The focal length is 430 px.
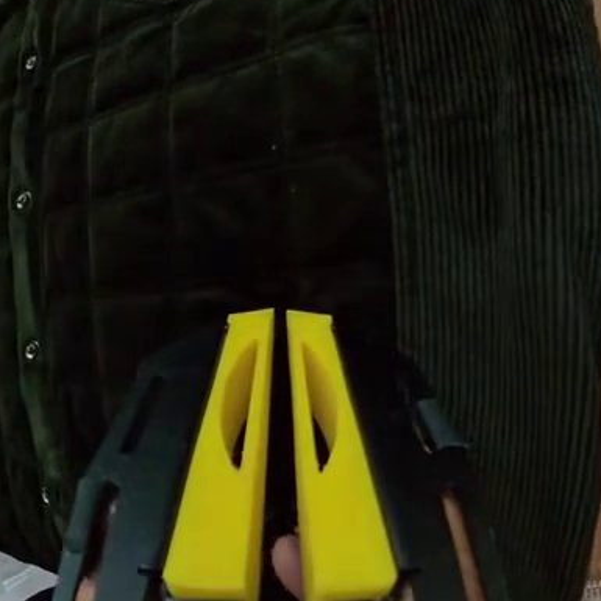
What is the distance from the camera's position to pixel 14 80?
237mm

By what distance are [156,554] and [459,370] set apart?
0.404ft

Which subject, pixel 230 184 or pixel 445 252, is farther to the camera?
pixel 230 184

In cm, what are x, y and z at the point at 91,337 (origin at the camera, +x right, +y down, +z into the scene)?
(-11.3, 1.9, 21.7)

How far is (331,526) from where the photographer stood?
0.211 feet

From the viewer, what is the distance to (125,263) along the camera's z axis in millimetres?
205

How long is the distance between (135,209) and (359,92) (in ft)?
0.388

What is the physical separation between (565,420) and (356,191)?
0.110m

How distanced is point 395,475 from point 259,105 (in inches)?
6.11

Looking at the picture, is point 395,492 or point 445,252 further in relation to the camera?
point 445,252

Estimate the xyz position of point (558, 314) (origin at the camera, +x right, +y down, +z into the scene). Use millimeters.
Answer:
(82, 3, 124)

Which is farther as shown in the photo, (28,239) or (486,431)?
(28,239)

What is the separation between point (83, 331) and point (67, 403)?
0.046 meters

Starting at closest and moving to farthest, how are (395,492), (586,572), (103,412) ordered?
(395,492) < (586,572) < (103,412)

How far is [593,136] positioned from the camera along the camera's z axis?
0.115 m

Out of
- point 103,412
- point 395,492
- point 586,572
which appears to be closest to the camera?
point 395,492

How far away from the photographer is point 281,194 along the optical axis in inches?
6.77

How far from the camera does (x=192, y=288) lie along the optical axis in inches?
7.54

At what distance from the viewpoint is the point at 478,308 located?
0.473ft

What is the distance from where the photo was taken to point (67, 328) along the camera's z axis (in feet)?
0.734

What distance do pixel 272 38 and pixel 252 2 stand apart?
2.5 cm

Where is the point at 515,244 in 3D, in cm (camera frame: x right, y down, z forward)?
(7.0, -1.9, 13.1)

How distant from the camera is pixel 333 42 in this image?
0.159m
